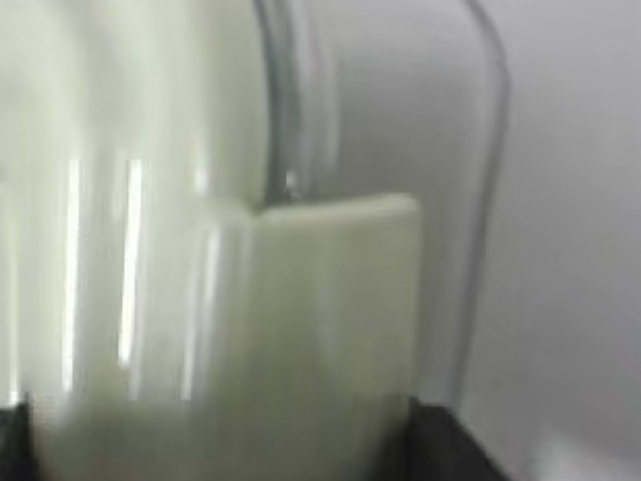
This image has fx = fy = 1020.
From the viewpoint of this photo, the lunch box at (x=98, y=210) is nine centimetres away.
From the viewpoint of this photo, the point at (x=596, y=46) is thirteen centimetres away.
From the viewpoint of this photo, the point at (x=619, y=268) is thirteen centimetres away.
From the viewpoint of this photo, the point at (x=542, y=285) is fourteen centimetres away.
From the viewpoint of this photo, the point at (x=536, y=183) is fourteen centimetres away.
From the viewpoint of this photo, the point at (x=104, y=334) is nine centimetres away.
In camera coordinates, the point at (x=500, y=65) has a depth of fourteen centimetres.
